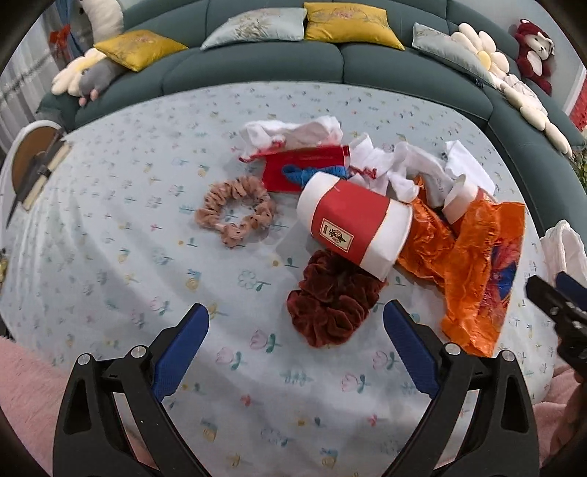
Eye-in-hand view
the spot at pixel (379, 275) camera range: 0.15m.
the spot at pixel (164, 342) camera depth: 0.08m.
sensor-to-spot at pixel (378, 201) distance: 0.17m.
farther of the spot at pixel (279, 406) and the spot at pixel (405, 210): The spot at pixel (405, 210).
depth of the spot at pixel (400, 388): 0.14m.
the spot at pixel (382, 329) observed depth: 0.16m.
3D distance between the spot at pixel (378, 201) and the spot at pixel (279, 406): 0.18m.
